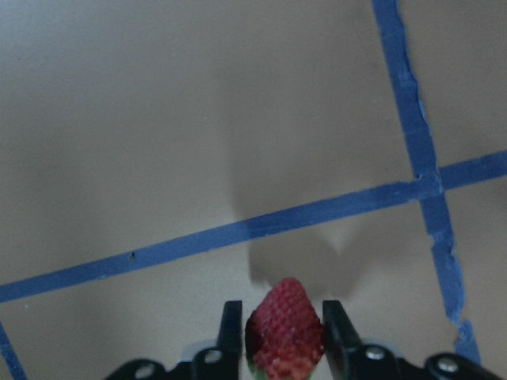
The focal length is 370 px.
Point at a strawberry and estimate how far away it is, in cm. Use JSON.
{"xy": [283, 328], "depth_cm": 13.5}
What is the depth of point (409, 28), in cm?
13.6
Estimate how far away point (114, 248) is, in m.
0.179
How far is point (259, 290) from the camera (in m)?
0.170
